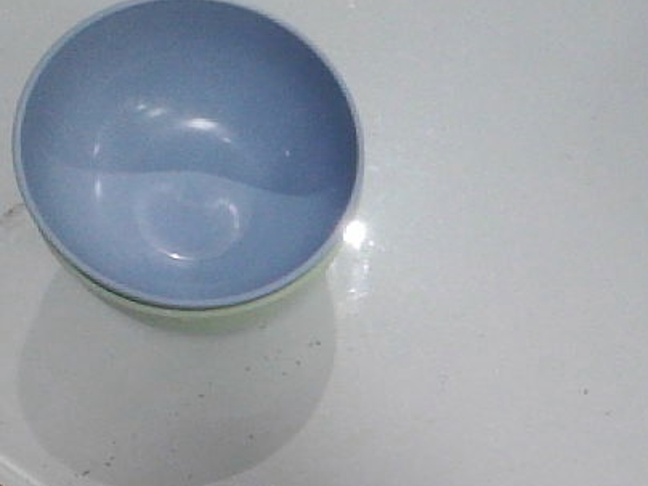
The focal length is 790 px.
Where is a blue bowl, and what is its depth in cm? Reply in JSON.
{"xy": [188, 140], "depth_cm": 36.8}
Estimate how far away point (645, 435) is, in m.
0.34
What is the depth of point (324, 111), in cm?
33.7
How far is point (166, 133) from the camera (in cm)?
36.5
